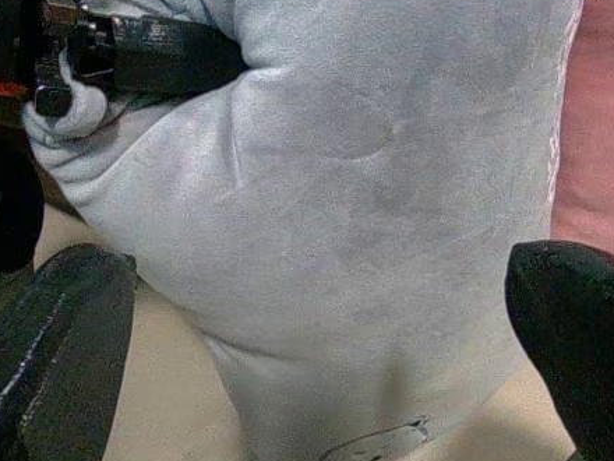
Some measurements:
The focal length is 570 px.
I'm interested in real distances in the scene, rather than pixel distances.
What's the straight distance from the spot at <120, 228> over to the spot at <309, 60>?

approx. 108 mm

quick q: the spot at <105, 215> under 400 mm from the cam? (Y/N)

Y

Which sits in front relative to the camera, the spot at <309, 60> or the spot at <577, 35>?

the spot at <309, 60>

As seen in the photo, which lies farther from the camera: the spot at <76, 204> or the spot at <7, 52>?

the spot at <76, 204>

